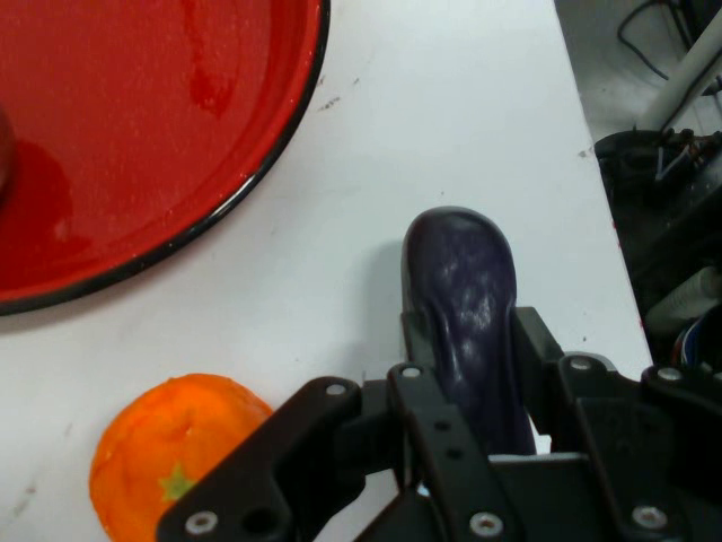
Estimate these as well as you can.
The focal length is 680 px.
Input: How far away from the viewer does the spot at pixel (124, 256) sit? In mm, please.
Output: 235 mm.
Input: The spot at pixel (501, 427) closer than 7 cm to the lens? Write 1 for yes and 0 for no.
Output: 0
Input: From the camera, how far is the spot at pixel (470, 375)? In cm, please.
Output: 18.5 cm.
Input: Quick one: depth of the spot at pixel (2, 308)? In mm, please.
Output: 223 mm.
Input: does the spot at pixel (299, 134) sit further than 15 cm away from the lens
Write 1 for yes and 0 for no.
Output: 1
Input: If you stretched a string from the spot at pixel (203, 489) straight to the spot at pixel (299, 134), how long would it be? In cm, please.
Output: 20.2 cm.
